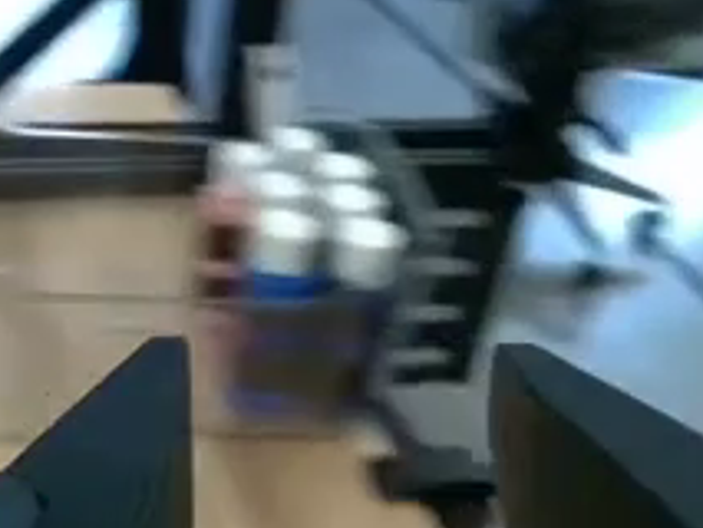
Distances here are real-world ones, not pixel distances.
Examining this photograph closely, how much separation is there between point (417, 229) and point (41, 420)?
19.9cm

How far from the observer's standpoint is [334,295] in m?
0.493

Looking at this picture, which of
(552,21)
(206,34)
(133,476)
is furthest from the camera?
(552,21)

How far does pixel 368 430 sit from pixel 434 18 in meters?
3.491

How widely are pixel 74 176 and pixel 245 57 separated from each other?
13.4cm

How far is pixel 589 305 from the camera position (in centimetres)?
237.0

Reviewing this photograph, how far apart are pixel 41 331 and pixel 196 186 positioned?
195mm

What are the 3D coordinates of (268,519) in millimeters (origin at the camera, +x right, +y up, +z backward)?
(-37, -111, -473)

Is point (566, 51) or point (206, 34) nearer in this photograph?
point (206, 34)

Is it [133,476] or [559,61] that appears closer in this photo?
[133,476]

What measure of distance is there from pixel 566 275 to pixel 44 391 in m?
2.052

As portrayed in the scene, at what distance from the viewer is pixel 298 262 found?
489mm

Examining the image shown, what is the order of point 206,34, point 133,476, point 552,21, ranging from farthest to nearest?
point 552,21, point 206,34, point 133,476

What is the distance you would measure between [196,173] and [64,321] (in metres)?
0.184

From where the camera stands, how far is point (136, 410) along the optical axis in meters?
0.087

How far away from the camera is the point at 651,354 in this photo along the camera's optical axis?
224.3cm

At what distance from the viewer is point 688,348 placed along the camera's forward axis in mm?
2293

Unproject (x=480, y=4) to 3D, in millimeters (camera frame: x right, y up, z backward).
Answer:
(262, 537, -2211)

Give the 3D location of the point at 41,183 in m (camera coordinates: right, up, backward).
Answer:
(-0.199, 0.052, -0.670)

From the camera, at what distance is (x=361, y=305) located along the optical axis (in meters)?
0.498

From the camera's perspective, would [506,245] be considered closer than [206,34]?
No

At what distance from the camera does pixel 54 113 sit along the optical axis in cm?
78.3

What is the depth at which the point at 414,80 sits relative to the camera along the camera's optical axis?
10.798ft
